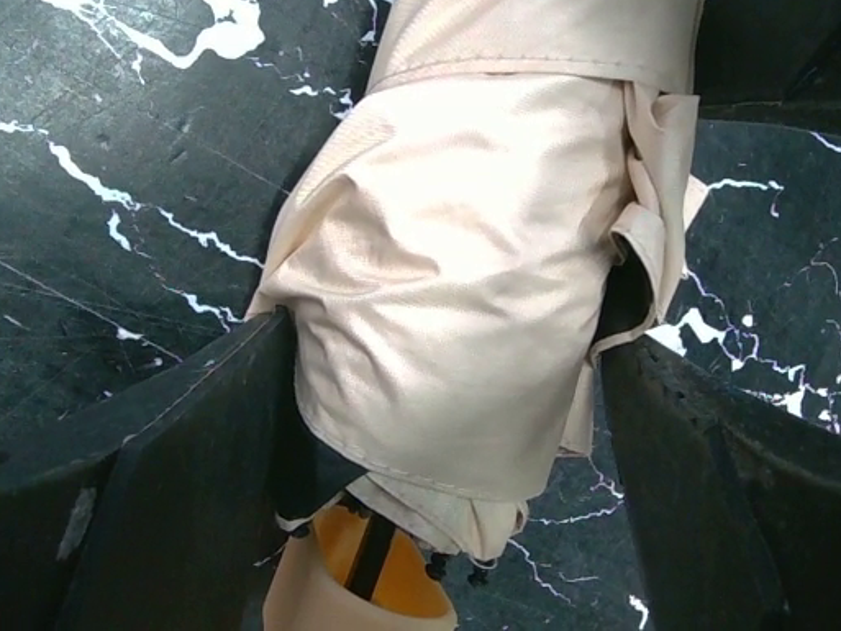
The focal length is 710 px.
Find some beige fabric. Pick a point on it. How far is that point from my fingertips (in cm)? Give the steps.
Where the fingertips would meet: pixel (440, 328), depth ≈ 14.9 cm
Beige fabric: pixel (505, 156), depth ≈ 11.2 cm
Ahead = object depth - fingertip depth = 11.2 - 14.9 = -3.7 cm
Right of the fingertips ≈ 1.1 cm
Down from the fingertips ≈ -3.1 cm
Total distance = √(ahead² + right² + down²) = √((-3.7)² + 1.1² + (-3.1)²) = 5.0 cm
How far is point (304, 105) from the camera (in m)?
0.15
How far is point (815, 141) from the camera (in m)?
0.23
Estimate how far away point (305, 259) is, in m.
0.12
